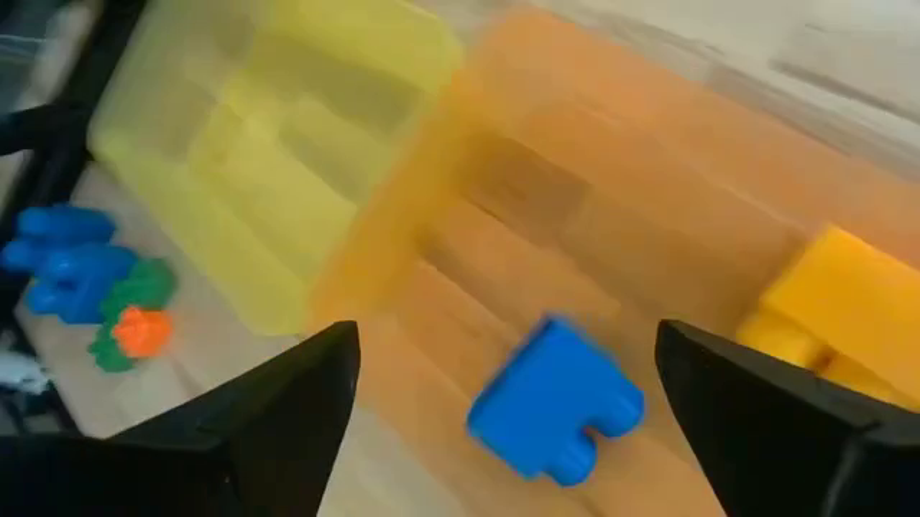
Input: In the real world, how wide is the large blue block located at [554, 399], in mm? Return JSON.
Output: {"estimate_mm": 64}
Input: Report the depth value at the yellow block located at [833, 310]. Give it in mm. Return JSON.
Output: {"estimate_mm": 170}
Input: please estimate depth for the large blue block located at [554, 399]
Give it in mm. Return JSON.
Output: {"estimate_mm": 202}
